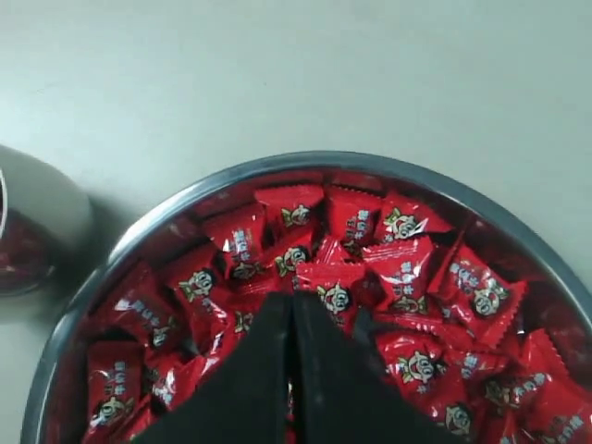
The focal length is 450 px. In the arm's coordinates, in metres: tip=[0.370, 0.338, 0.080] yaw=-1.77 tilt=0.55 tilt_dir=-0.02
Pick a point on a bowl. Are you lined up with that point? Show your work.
Bowl: pixel (558, 302)
Spot straight below the gripper: (310, 307)
Offset right in the picture ~ 0.098 m
Offset up in the picture ~ 0.005 m
Picture right, in the arm's axes = (cos(yaw), sin(yaw)) = (cos(-1.77), sin(-1.77)) = (-0.198, -0.980)
Picture up, in the arm's axes = (-sin(yaw), cos(yaw)) = (0.980, -0.198)
Move = offset right * picture right + offset up * picture up = 0.098 * (-0.198, -0.980) + 0.005 * (0.980, -0.198) = (-0.015, -0.097) m
New position = tip + move = (0.370, 0.338) + (-0.015, -0.097) = (0.355, 0.241) m
Distance to move = sqrt((-0.015)**2 + (-0.097)**2) = 0.098 m
Lined up (within 0.02 m)? 0.098 >= 0.02, so no
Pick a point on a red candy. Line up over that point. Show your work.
Red candy: pixel (405, 217)
Spot straight below the gripper: (310, 307)
Offset right in the picture ~ 0.041 m
Offset up in the picture ~ 0.040 m
Picture right, in the arm's axes = (cos(yaw), sin(yaw)) = (cos(-1.77), sin(-1.77)) = (-0.198, -0.980)
Picture up, in the arm's axes = (-sin(yaw), cos(yaw)) = (0.980, -0.198)
Move = offset right * picture right + offset up * picture up = 0.041 * (-0.198, -0.980) + 0.040 * (0.980, -0.198) = (0.031, -0.048) m
New position = tip + move = (0.370, 0.338) + (0.031, -0.048) = (0.401, 0.290) m
Distance to move = sqrt(0.031**2 + (-0.048)**2) = 0.057 m
Lined up to begin with (within 0.02 m)? 0.057 >= 0.02, so no
